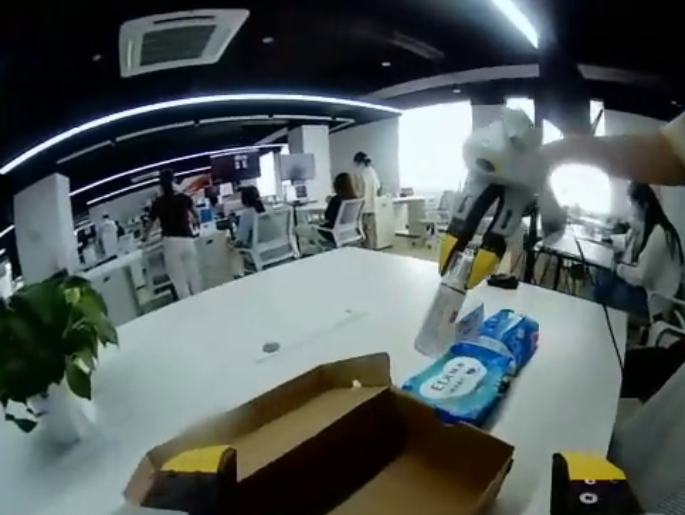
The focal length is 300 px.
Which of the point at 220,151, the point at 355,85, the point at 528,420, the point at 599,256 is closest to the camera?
the point at 528,420

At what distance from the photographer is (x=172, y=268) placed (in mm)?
2461

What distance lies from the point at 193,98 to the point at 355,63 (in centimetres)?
219.1

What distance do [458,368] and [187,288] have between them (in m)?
2.74

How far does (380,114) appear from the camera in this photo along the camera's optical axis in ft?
17.38

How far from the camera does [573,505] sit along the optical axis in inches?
1.62

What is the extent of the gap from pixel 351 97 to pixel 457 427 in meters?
5.16

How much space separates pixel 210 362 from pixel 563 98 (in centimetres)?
454.5

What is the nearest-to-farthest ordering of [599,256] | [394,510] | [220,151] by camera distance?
[394,510], [599,256], [220,151]

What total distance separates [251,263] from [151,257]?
107.1cm

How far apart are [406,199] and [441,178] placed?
78.1cm

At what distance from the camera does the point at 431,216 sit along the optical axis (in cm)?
439.1

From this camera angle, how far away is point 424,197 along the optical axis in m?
4.64

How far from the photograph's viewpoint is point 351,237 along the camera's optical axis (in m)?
3.24

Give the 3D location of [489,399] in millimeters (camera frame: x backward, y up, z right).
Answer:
(-311, -175, 184)

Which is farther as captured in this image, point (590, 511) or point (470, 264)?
point (470, 264)

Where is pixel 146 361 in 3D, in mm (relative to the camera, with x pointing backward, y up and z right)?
(-582, -214, -489)

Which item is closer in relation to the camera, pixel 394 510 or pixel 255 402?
pixel 394 510

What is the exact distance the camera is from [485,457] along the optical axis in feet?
0.68

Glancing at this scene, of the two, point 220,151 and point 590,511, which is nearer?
point 590,511

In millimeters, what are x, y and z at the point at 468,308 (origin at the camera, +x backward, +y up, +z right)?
(-530, -94, 241)

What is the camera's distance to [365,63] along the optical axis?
3.63 m

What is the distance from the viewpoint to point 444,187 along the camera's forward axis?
4.61m
